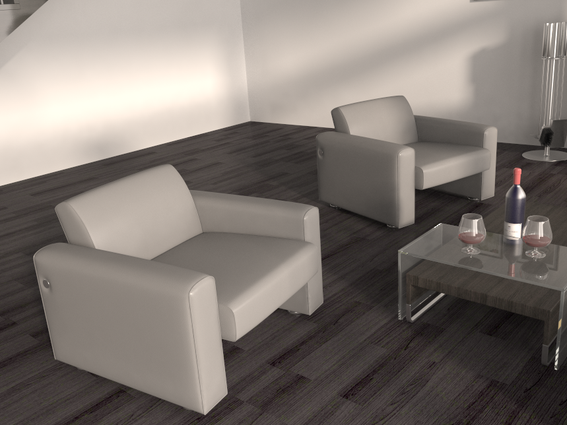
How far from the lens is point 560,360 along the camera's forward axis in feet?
7.44

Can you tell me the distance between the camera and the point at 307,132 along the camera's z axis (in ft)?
22.9

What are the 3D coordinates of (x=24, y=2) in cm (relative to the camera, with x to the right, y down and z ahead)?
(-201, -163, 447)

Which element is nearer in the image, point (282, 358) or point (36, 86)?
point (282, 358)

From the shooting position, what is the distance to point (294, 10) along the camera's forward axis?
697 cm

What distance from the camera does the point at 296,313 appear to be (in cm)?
280

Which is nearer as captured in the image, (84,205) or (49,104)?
(84,205)

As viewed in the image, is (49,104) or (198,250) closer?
(198,250)

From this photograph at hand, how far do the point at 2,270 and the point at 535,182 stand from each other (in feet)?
12.5

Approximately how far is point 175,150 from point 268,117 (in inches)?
66.2

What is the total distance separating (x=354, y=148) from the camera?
3.85 meters

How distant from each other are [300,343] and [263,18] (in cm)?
564

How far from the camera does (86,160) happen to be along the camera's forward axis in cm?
619

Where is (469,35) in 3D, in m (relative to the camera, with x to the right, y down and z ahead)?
(1.80, -1.71, 5.71)

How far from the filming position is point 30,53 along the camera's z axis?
5.54 meters

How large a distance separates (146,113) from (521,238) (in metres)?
5.00

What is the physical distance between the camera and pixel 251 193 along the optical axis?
4736 millimetres

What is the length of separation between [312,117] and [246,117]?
3.58 feet

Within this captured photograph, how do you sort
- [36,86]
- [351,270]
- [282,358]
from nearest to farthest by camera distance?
[282,358], [351,270], [36,86]

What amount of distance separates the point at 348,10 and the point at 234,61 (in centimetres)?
176

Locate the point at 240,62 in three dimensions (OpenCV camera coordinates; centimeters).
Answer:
(-57, -198, 767)

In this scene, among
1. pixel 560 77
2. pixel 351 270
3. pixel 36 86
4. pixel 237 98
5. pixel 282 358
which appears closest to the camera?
pixel 282 358

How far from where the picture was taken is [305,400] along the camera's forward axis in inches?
85.8
